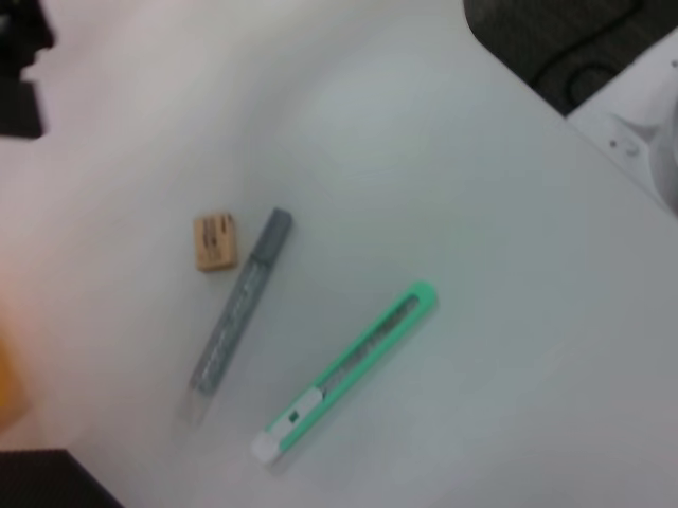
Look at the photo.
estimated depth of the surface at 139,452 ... 36.5 centimeters
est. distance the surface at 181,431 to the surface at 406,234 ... 16.7 centimeters
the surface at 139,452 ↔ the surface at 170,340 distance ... 6.4 centimeters
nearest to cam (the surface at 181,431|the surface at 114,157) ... the surface at 181,431
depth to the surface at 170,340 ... 37.9 centimeters
